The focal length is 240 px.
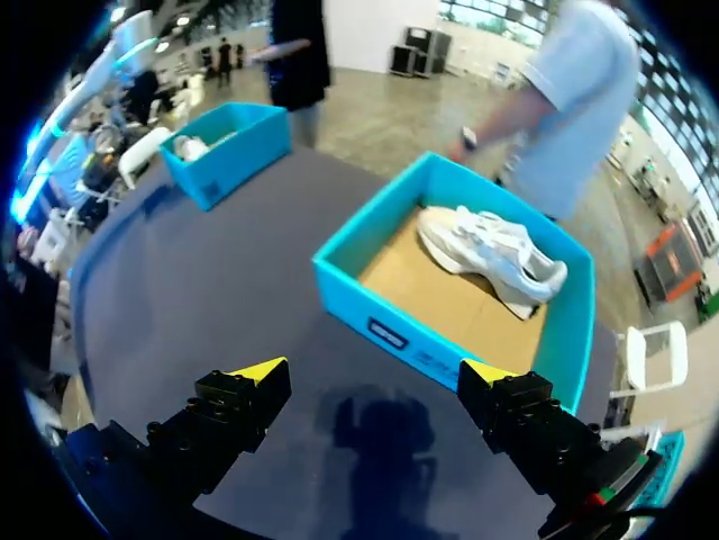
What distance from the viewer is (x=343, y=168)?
0.56m

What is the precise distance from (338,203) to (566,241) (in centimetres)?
46.7

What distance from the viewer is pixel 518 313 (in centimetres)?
37.2

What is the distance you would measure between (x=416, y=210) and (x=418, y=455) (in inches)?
17.75

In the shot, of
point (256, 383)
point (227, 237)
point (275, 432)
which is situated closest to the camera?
point (256, 383)

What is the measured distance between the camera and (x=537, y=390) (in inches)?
2.59

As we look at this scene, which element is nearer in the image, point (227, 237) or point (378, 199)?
point (378, 199)

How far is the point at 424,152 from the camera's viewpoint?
6.670ft

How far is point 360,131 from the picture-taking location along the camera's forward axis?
218.7 cm

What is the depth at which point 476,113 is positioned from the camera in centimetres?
299.0

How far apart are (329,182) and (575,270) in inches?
22.51

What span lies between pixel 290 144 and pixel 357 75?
4886mm

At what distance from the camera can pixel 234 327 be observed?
1.101 ft

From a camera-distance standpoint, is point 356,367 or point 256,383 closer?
point 256,383

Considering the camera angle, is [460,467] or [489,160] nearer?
[460,467]

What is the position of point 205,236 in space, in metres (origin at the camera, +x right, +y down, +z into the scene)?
(-0.378, -0.088, 0.422)

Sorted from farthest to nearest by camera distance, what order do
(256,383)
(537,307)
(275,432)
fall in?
(537,307)
(275,432)
(256,383)

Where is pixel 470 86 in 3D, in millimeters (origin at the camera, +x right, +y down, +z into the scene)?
(2391, -4789, 4158)

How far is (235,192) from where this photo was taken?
492mm

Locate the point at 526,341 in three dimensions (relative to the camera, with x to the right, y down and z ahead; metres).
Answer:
(0.277, 0.119, 0.358)

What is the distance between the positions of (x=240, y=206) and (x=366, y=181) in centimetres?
30.6

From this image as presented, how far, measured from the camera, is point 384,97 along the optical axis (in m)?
2.89

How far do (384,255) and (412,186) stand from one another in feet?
0.44
